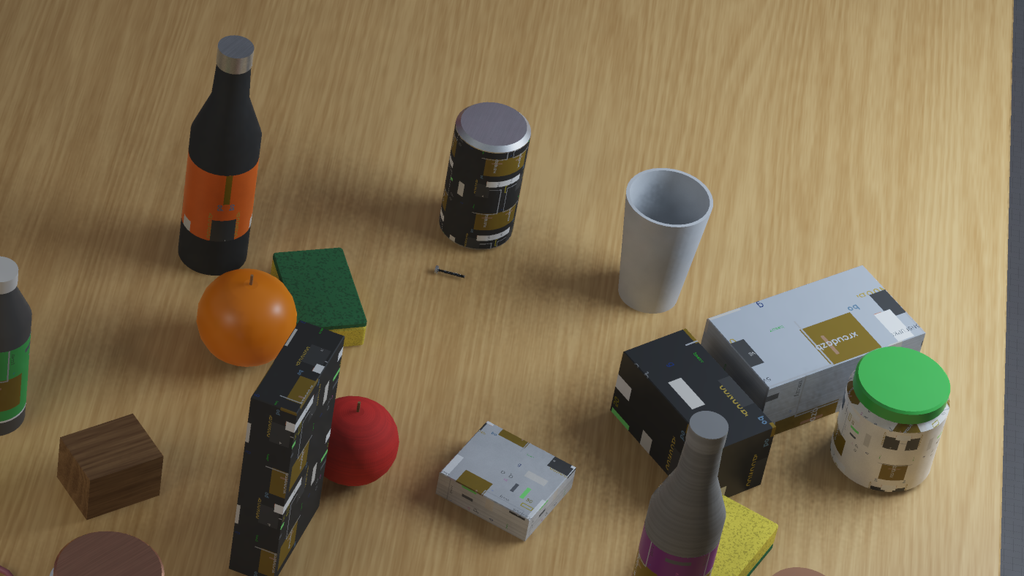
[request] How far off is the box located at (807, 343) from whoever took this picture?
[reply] about 3.05 m
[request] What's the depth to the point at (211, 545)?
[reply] about 2.87 m
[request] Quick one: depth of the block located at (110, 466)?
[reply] about 2.85 m
